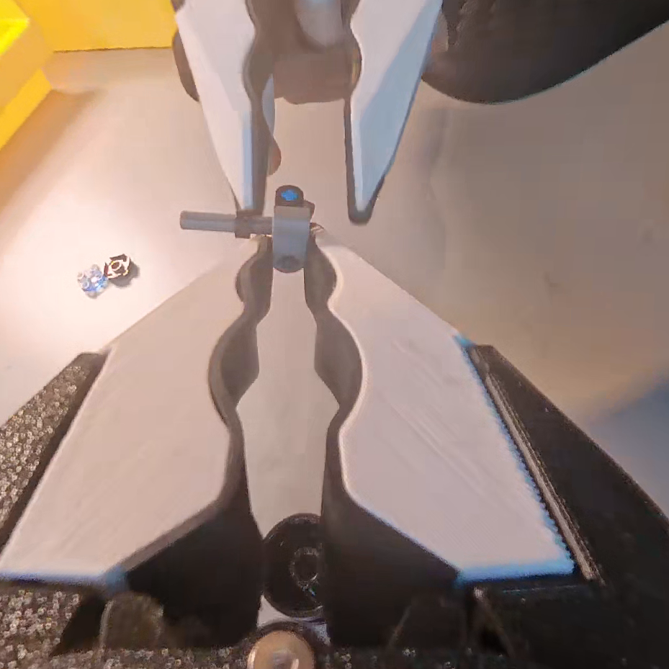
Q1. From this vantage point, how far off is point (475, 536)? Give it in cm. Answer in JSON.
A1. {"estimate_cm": 7.1}

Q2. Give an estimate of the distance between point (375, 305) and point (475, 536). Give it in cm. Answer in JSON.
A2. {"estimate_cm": 4.9}

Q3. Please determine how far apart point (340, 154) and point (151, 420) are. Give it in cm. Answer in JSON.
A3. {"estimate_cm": 25.0}

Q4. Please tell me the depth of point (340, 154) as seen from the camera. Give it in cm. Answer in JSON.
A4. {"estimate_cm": 30.5}

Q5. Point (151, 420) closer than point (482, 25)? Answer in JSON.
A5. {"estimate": true}

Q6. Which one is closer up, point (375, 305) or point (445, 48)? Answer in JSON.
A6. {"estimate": "point (375, 305)"}

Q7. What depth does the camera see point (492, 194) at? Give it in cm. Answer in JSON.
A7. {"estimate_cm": 26.9}

